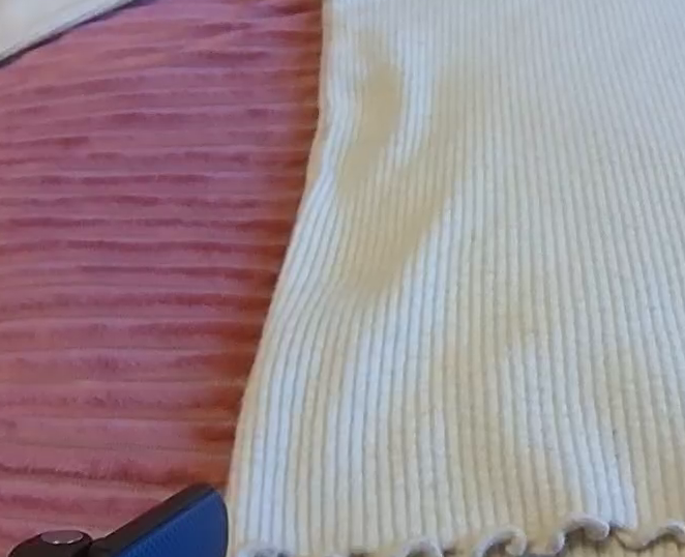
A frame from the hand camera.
<question>Which would the camera see as farther away: the surface at <135, 331> or the surface at <624, 362>?</question>
<answer>I'd go with the surface at <135, 331>.</answer>
<question>In this picture, how far from the camera is the surface at <486, 275>?</question>
<answer>About 24.4 centimetres.</answer>
<question>Depth of the surface at <502, 48> from the viewer?</question>
<answer>Approximately 31.6 centimetres.</answer>
<question>closer to camera: the surface at <269, 413> or the surface at <576, 90>?</question>
<answer>The surface at <269, 413> is the nearer one.</answer>
